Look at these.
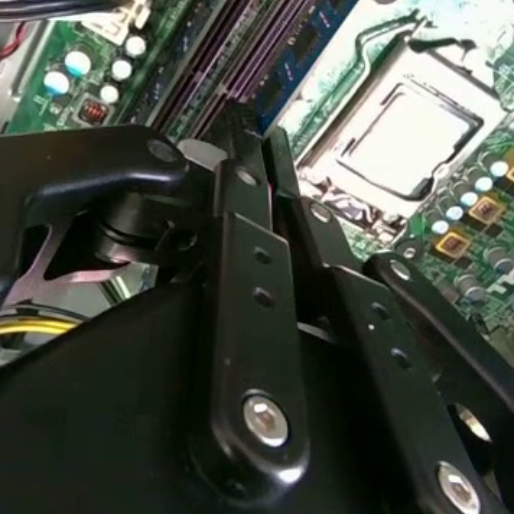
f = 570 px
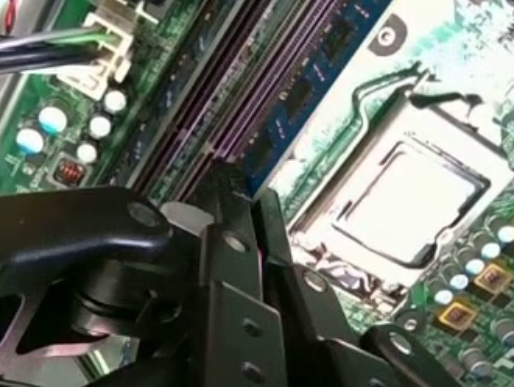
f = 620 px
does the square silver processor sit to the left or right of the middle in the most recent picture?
Right.
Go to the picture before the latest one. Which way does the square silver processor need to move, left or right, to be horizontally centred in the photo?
Left.
